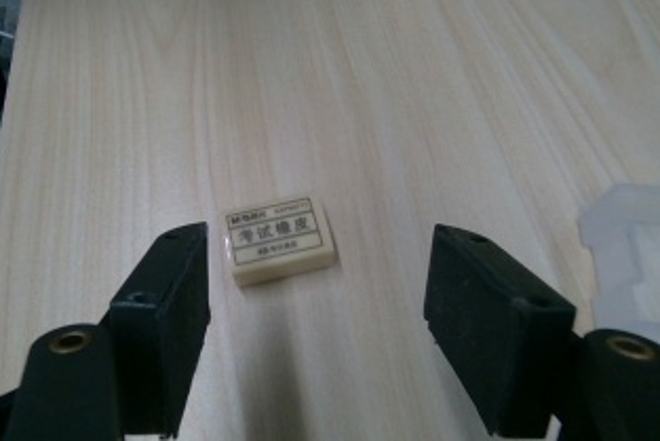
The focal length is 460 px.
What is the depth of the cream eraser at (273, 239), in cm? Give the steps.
Real span: about 3.2 cm
Opposite edges: (226, 250), (327, 228)
Apparent span = sqrt((327 - 226)^2 + (250 - 228)^2) = 103 px
Distance = focal length * real span / apparent span = 460 * 3.2 / 103 = 14.3 cm
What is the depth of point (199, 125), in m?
0.179
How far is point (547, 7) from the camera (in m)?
0.196
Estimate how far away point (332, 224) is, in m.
0.157
